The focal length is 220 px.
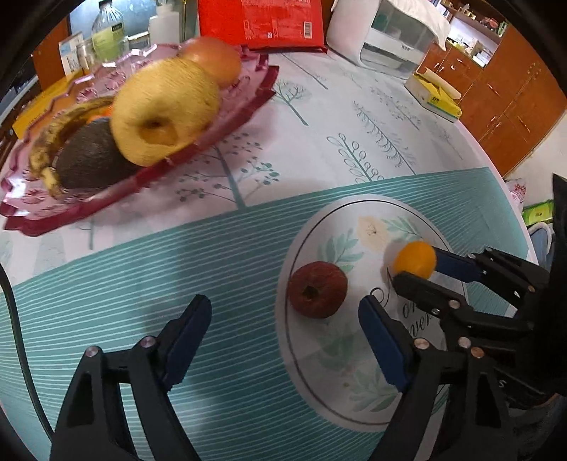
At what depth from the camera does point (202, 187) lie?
160 millimetres

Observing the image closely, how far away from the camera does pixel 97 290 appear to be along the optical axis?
0.366 feet

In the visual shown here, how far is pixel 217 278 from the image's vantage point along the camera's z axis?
0.135m

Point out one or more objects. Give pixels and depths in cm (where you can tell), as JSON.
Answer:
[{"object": "red lychee-like fruit", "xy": [316, 289], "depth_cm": 11.5}, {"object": "pink glass fruit dish", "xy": [248, 95]}]

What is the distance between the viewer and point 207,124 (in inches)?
4.15

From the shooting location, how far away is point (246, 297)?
133 mm

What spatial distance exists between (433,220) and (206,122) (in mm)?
231

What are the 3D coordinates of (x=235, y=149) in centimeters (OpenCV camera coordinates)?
(-4.2, -8.2, 18.2)

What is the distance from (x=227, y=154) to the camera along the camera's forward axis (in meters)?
0.178

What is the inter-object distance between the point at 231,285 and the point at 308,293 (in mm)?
50

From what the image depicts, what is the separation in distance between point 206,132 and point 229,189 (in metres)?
0.071

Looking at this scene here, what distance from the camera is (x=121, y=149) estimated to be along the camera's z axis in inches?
3.76

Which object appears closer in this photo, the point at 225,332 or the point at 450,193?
the point at 225,332

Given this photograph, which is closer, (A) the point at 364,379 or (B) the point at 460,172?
(A) the point at 364,379

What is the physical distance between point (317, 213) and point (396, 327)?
109mm

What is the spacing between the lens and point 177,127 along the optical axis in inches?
3.82

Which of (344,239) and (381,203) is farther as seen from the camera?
(381,203)

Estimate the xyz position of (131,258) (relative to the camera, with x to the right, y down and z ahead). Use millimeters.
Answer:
(-106, 13, 127)
